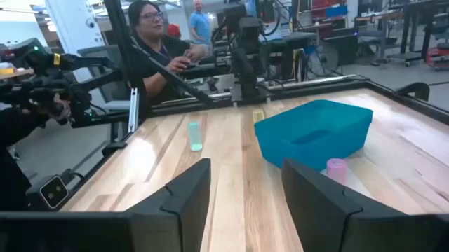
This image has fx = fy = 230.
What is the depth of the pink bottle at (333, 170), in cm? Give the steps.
Real size ≈ 2.3 cm
Opposite edges: (326, 170), (345, 171)
Size in the image = √((345 - 326)² + (171 - 170)²) = 19 px
Depth = focal length × real size / size in the image = 230 × 2.3 / 19 = 27.8 cm
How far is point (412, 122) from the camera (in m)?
0.465
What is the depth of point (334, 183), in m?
0.078
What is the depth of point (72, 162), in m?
2.197
